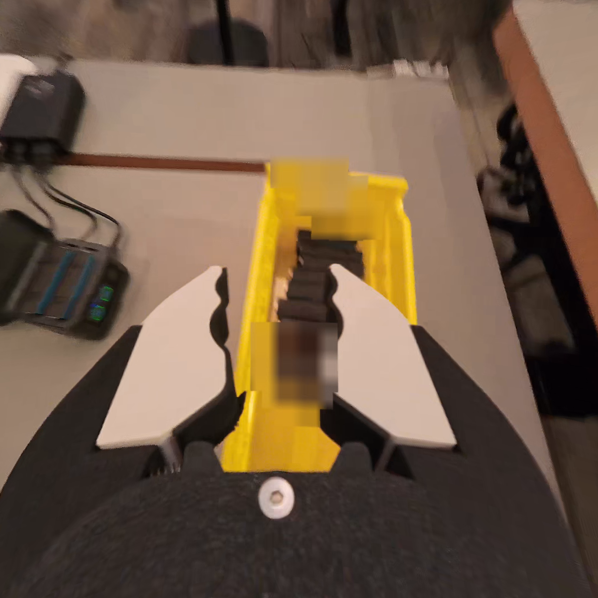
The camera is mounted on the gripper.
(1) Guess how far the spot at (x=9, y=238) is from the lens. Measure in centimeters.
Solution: Estimated at 20.5 centimeters.
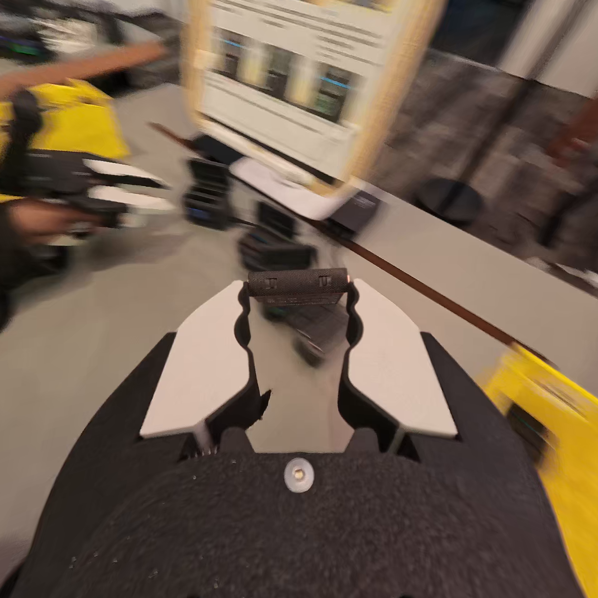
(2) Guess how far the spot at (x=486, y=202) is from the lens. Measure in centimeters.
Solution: Estimated at 154.6 centimeters.
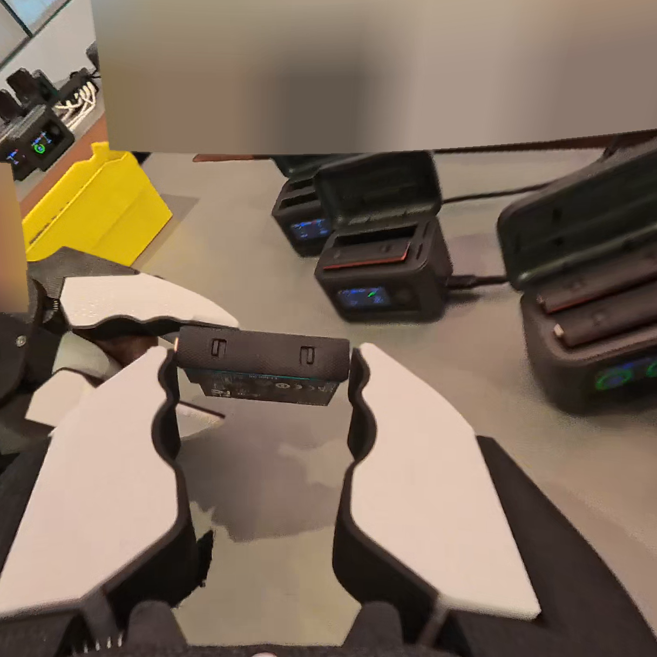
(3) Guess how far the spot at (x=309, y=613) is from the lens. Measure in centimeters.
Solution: Estimated at 21.1 centimeters.
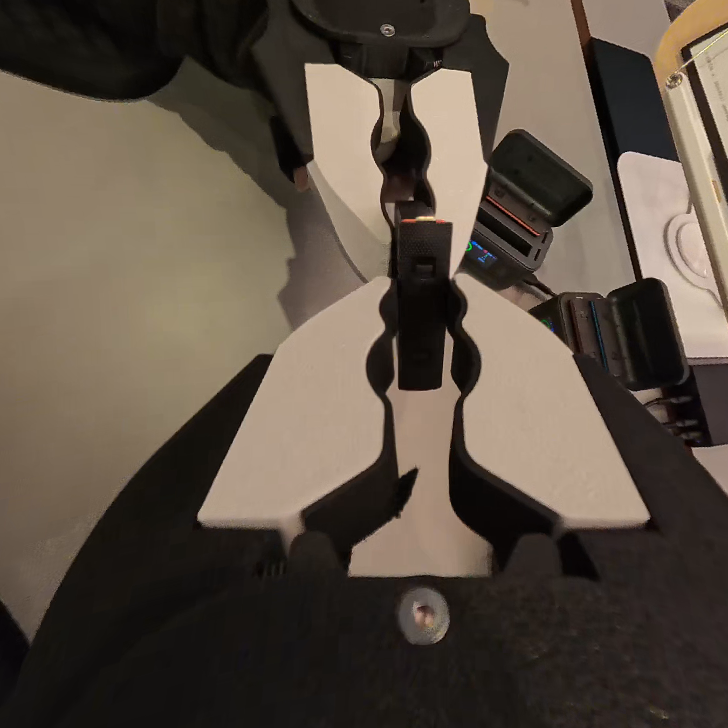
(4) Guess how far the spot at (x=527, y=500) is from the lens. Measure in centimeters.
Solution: Estimated at 6.6 centimeters.
